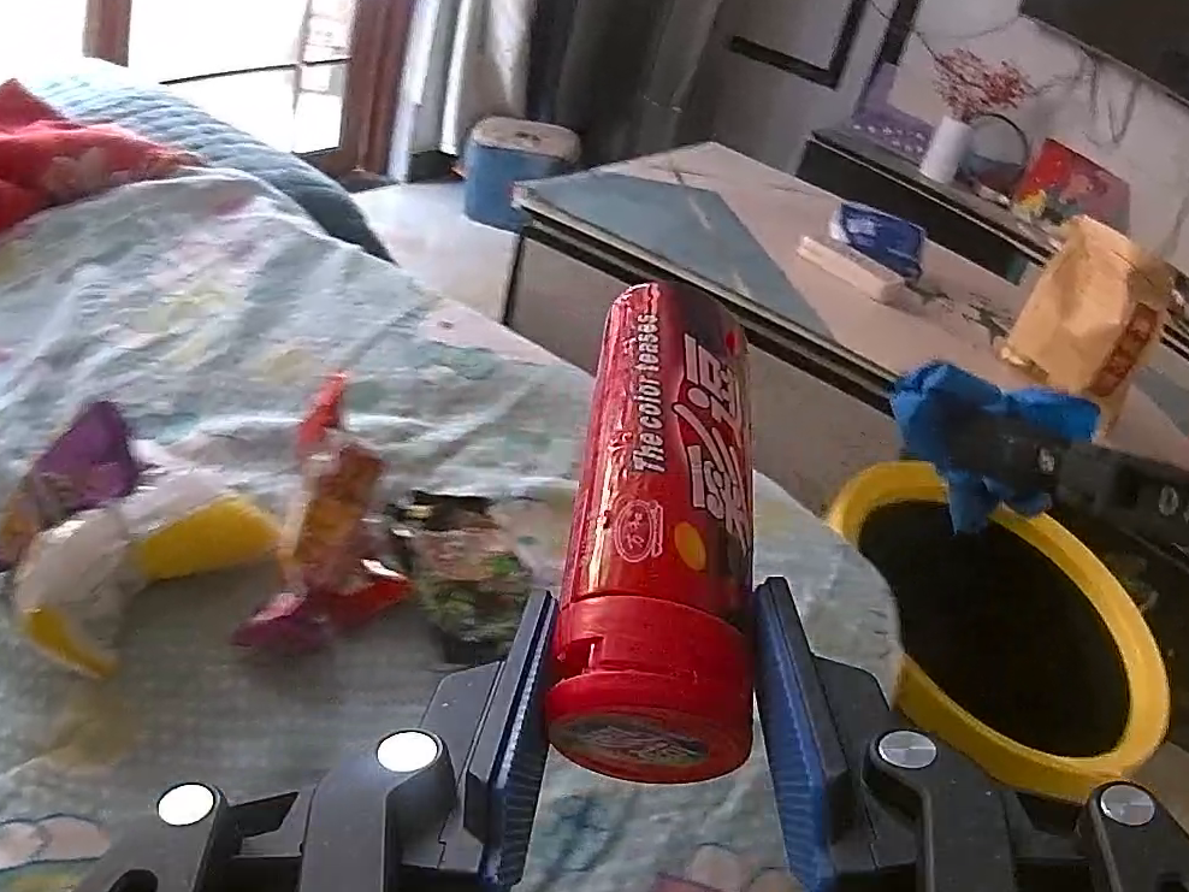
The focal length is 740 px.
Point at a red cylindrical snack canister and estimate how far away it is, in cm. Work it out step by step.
Position in the image: (668, 539)
Edge pixels: (570, 530), (753, 537)
Apparent size = √((753 - 570)² + (537 - 530)²) = 183 px
Physical size ≈ 3.0 cm
Distance from the camera = focal length × physical size / apparent size = 740 × 3.0 / 183 = 12.1 cm
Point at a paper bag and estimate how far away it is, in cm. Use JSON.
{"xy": [1089, 323], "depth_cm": 85.6}
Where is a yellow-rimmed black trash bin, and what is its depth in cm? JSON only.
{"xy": [1011, 624], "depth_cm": 53.6}
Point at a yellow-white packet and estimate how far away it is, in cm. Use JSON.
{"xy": [108, 551], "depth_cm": 18.4}
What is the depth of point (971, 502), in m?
0.23
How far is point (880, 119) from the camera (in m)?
2.15
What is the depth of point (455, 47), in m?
1.78
